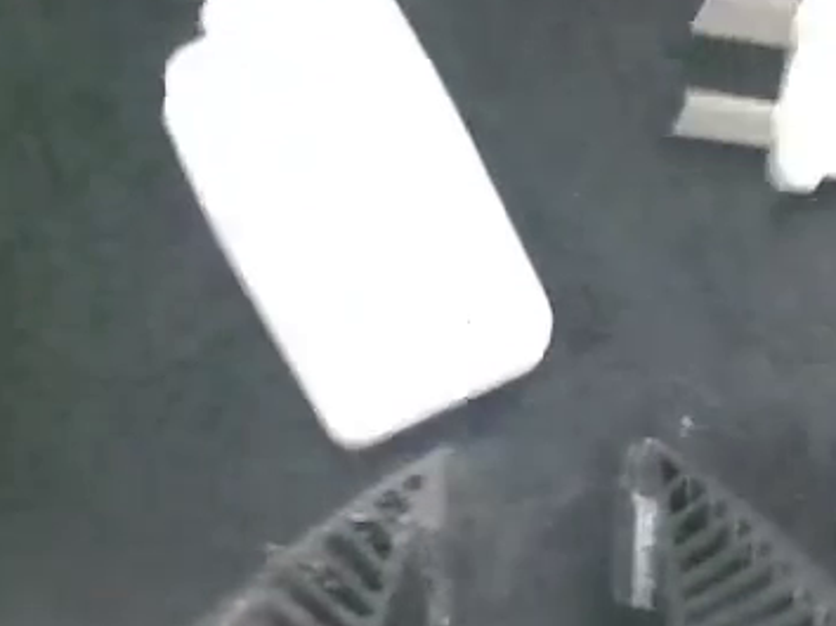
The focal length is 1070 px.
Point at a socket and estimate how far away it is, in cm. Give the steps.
Location: (353, 194)
Edge pixels: (220, 243), (461, 123)
Span in pixels = √((461 - 220)² + (243 - 123)²) = 269 px
Physical span ≈ 3.3 cm
Depth = focal length × physical span / span in pixels = 1070 × 3.3 / 269 = 13.1 cm
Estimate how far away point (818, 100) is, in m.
0.14
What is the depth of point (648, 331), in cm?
14.7
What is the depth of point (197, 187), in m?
0.13
